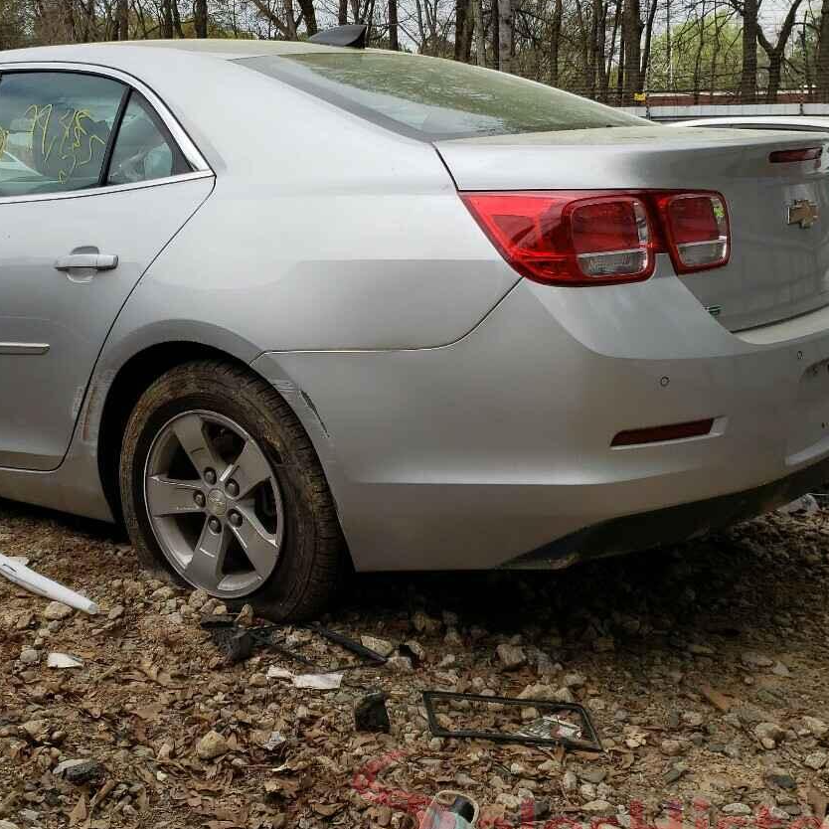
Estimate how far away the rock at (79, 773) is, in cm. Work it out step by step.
Opposite edges: (54, 773), (105, 770)
Real size: about 11.0 cm
Size in the image = sqrt((105 - 54)^2 + (773 - 770)^2) = 51 px
Focal length: about 1210 px
Distance = focal length * real size / size in the image = 1210 * 11.0 / 51 = 261.0 cm
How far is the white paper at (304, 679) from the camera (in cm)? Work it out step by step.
Opposite edges: (266, 674), (341, 682)
Real size: about 18.7 cm
Size in the image = sqrt((341 - 266)^2 + (682 - 674)^2) = 75 px
Distance = focal length * real size / size in the image = 1210 * 18.7 / 75 = 301.7 cm
